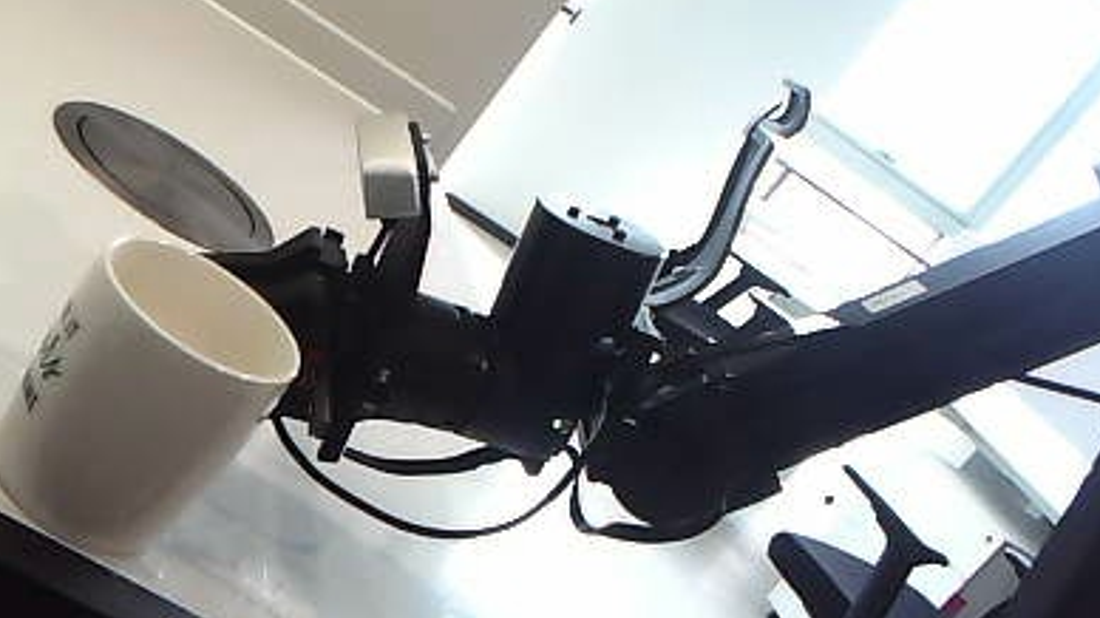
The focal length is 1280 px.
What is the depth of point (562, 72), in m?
3.77
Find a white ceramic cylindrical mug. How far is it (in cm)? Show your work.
Position in the image: (160, 367)
Endpoints: (41, 523), (228, 273)
Size in the image = sqrt((228 - 41)^2 + (523 - 273)^2) = 312 px
Physical size: about 11.7 cm
Distance = focal length * physical size / size in the image = 1280 * 11.7 / 312 = 48.0 cm
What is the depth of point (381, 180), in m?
0.53
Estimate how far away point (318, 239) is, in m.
0.57
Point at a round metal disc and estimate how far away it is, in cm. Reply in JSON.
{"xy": [134, 157], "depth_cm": 85.0}
